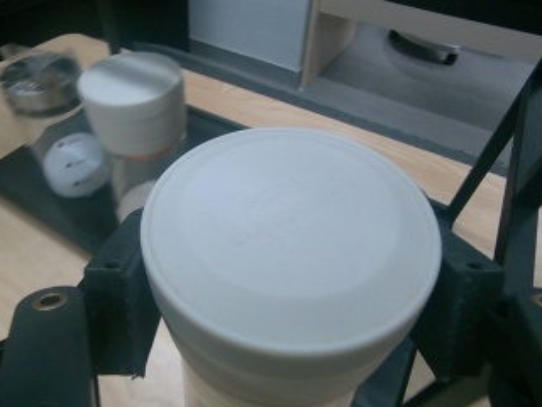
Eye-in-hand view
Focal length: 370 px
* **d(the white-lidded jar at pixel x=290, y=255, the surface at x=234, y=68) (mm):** 1904
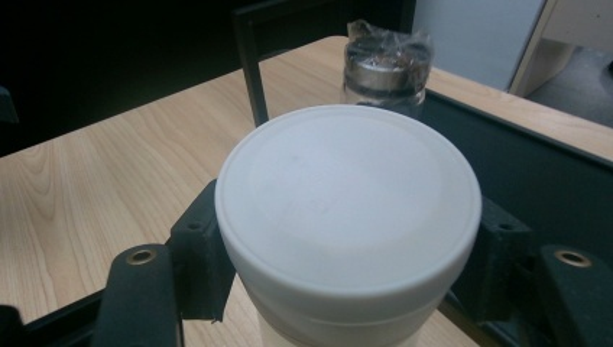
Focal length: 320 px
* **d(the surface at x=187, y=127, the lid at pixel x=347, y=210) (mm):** 352
